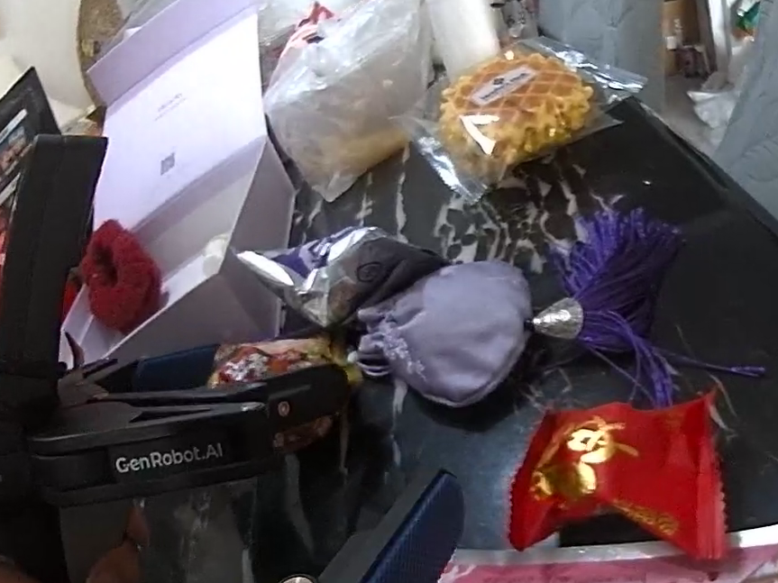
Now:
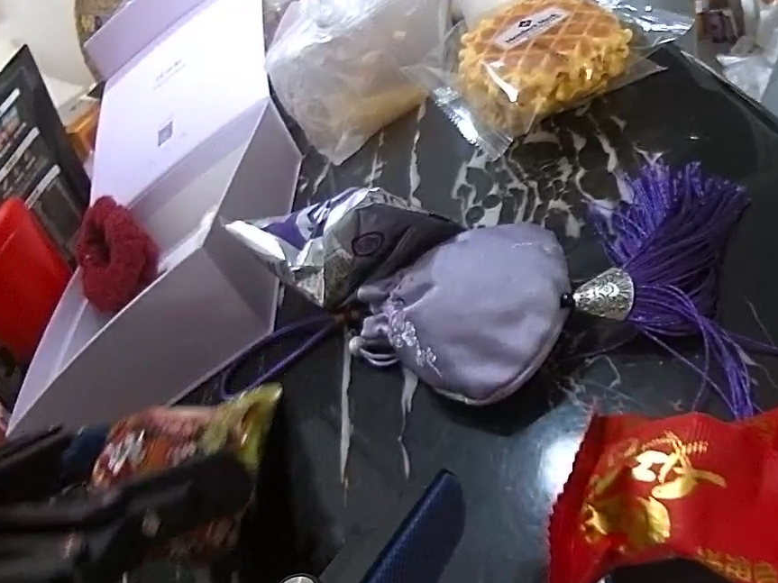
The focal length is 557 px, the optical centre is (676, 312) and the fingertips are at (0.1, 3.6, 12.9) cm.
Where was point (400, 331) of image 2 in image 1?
[394, 346]
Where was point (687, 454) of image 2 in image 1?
[609, 431]
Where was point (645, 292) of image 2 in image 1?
[591, 317]
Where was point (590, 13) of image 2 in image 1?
[556, 72]
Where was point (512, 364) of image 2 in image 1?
[484, 374]
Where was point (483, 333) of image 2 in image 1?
[462, 349]
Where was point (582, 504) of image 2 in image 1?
[533, 473]
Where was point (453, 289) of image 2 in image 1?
[438, 313]
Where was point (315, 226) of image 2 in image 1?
[318, 258]
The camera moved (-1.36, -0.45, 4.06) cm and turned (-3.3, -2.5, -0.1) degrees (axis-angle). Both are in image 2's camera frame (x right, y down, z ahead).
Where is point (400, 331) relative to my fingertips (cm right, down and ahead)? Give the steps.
In image 1: (394, 346)
Lens distortion: too large to triangulate
Depth by eye ~ 15.9 cm
Right of the camera ~ -8.6 cm
Down from the camera ~ 0.6 cm
From the fingertips = (right, down, depth) - fingertips = (-8.6, 0.6, 15.9) - (0.1, 3.6, 12.9) = (-8.7, -3.0, 3.0) cm
Between the fingers? no
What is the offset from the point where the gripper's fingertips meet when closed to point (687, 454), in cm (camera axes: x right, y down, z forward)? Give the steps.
In image 1: (609, 431)
Lens distortion: small
Without the rotation = (609, 431) rotated by (3.3, 2.5, 0.1) degrees = (634, 397)
Parallax in y = 397 - 454 = -57 px
Pixels from centre = 397 - 312 = 85 px
Depth = (focal length * move down - pixels from centre * move ahead) / parallax = (557 * (-0.45) - 85 * 4.06) / (-57) = (-250.65 - 345.1) / (-57) = -595.75 / (-57) = 10.5 cm
Right of the camera = (x - centre x) * depth / focal length = (687 - 676) * 10.5 / 557 = 0.2 cm
Down from the camera = (y - centre y) * depth / focal length = (454 - 312) * 10.5 / 557 = 2.7 cm
From the fingertips = (right, down, depth) - fingertips = (0.2, 2.7, 10.5) - (0.1, 3.6, 12.9) = (0.1, -0.9, -2.4) cm
Between the fingers? maybe
